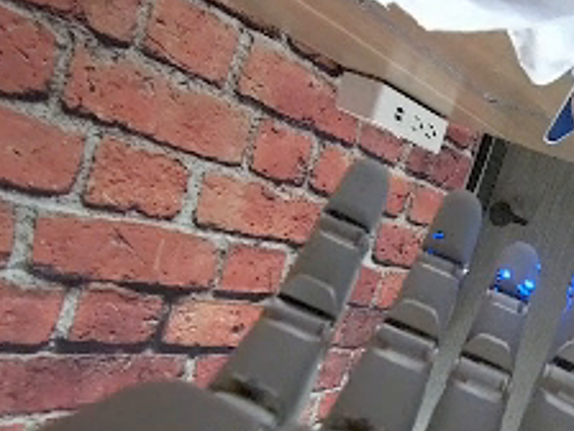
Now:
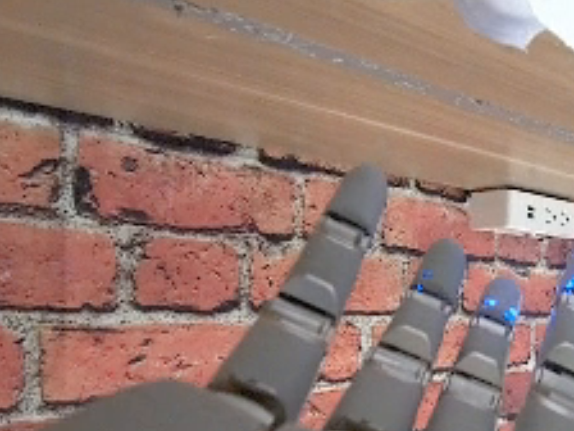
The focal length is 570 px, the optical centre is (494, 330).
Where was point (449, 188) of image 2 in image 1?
[323, 57]
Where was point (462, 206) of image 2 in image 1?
[332, 81]
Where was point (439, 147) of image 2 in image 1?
[317, 19]
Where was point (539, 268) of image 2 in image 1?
[397, 169]
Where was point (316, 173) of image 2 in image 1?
out of view
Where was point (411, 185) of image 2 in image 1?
[282, 40]
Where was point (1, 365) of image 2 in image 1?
out of view
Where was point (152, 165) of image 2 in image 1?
out of view
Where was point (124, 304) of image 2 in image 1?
out of view
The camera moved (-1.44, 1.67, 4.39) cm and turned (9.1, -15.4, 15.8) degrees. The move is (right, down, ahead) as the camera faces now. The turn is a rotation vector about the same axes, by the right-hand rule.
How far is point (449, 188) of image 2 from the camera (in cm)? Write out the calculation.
Same point in image 1: (323, 57)
Lens distortion: small, but non-square pixels can throw off triangulation
Estimated depth ≈ 71.7 cm
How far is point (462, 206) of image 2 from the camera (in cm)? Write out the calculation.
Same point in image 1: (332, 81)
Lens distortion: small, but non-square pixels can throw off triangulation
Estimated depth ≈ 73.5 cm
